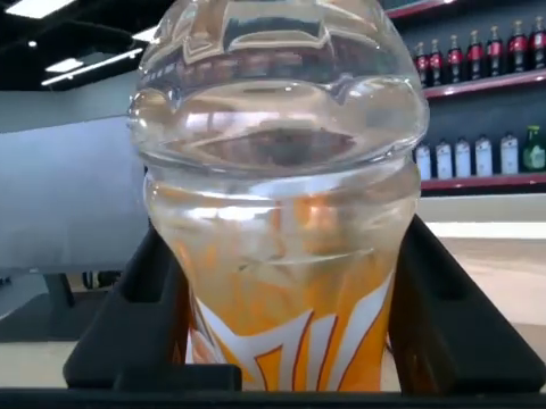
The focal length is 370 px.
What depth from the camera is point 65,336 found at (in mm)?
640

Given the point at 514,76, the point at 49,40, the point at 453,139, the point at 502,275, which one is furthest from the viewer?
the point at 49,40

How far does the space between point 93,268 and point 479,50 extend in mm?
1679

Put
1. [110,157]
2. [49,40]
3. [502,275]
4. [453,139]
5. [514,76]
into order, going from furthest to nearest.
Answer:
[49,40]
[453,139]
[514,76]
[110,157]
[502,275]

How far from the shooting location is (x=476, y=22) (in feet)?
5.263

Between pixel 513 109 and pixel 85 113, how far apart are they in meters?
4.937

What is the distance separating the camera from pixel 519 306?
528mm

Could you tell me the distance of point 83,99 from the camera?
4.951 metres

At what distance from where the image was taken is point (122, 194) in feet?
2.184

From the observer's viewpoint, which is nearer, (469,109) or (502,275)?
(502,275)

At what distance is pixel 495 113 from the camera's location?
1735mm

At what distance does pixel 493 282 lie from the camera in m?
0.536

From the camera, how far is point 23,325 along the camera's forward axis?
703mm

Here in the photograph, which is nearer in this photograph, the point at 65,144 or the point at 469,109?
the point at 65,144

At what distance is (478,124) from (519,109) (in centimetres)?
16.4

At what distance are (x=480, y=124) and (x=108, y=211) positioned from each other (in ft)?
5.660

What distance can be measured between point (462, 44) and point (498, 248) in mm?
1432

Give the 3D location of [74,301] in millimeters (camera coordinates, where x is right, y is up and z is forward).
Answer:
(-427, -209, 776)

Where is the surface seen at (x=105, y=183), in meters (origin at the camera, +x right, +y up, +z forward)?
(-0.312, 0.038, 0.675)

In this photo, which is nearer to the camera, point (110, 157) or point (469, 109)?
point (110, 157)

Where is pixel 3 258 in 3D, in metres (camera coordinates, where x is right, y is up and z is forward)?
(-0.537, -0.108, 0.713)

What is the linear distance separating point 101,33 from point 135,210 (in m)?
4.570

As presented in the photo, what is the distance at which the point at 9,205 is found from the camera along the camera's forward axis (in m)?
0.709
